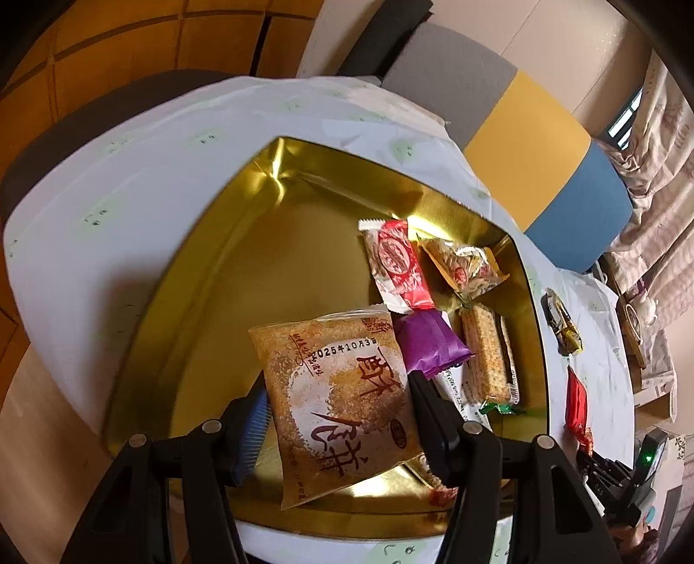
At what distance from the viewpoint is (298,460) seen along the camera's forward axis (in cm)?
8.5

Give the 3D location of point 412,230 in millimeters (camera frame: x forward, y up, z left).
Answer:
(268, 77, -76)

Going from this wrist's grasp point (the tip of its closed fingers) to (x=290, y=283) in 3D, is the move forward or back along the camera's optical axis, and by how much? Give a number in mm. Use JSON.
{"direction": "forward", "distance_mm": 66}

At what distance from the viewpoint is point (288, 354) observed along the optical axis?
103 mm

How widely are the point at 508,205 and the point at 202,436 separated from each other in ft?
3.517

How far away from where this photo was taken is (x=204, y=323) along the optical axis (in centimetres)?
16.3

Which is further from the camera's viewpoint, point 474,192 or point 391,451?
point 474,192

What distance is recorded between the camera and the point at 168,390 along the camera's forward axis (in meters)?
0.133

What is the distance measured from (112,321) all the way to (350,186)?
0.246 m

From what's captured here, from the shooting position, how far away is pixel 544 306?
318 mm

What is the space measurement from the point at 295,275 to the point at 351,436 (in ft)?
0.451

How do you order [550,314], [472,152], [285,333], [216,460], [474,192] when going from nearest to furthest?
[216,460] → [285,333] → [550,314] → [474,192] → [472,152]

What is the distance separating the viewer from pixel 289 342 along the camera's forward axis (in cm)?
10.7

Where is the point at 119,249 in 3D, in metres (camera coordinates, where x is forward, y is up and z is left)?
(0.161, 0.044, 0.180)

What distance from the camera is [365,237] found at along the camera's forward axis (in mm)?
224

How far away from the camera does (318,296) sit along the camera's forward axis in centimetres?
19.8

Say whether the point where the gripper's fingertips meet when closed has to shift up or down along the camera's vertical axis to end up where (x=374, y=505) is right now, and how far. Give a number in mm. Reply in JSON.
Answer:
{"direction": "down", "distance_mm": 96}

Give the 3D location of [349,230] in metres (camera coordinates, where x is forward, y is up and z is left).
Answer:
(0.241, 0.067, -0.008)

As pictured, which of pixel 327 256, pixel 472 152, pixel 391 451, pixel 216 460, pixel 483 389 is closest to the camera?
pixel 216 460

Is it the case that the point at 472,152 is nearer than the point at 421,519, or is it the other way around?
the point at 421,519

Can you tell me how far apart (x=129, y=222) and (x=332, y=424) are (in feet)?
0.756

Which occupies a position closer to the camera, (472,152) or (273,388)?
(273,388)

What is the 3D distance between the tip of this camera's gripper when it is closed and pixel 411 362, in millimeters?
54

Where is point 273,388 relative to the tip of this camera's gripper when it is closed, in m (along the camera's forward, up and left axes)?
(-0.035, 0.002, 0.025)

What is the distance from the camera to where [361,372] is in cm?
10.1

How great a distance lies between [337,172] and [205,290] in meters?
0.169
